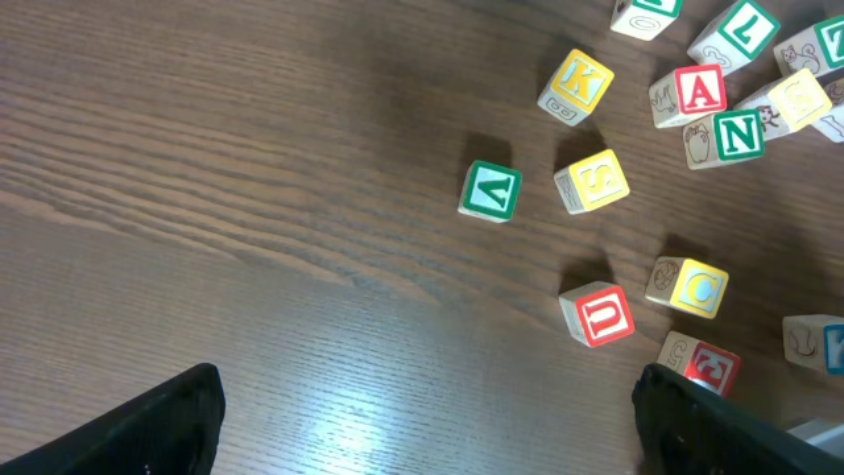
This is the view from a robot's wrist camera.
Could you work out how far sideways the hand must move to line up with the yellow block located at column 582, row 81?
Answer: Right by 3.8 in
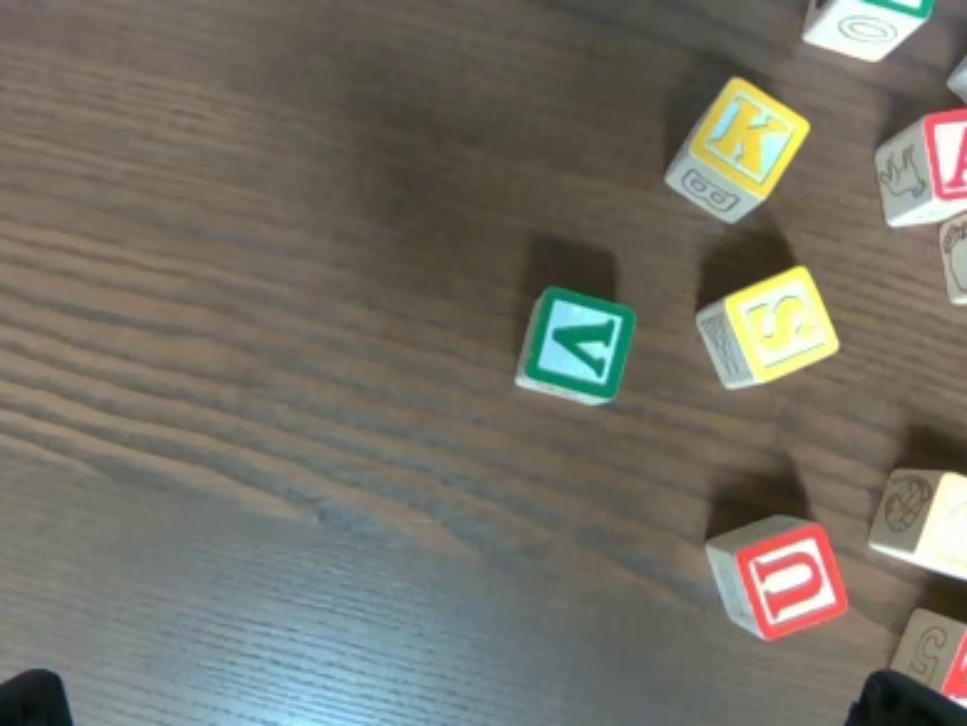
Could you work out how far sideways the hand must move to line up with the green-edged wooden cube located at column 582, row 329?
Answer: Right by 1.6 in
